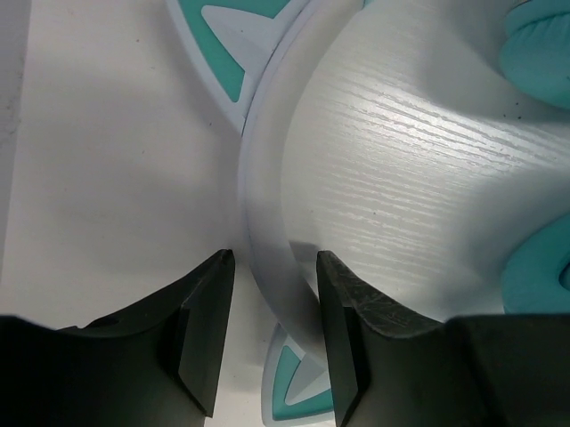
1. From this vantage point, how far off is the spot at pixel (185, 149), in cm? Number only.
14.1
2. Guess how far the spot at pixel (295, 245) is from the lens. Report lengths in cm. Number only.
15.2
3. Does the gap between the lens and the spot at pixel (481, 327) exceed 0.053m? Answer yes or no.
no
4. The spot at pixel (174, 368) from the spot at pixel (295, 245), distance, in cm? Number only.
8.6
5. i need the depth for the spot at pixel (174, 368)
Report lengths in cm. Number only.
7.3
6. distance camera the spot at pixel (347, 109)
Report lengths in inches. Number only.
5.5
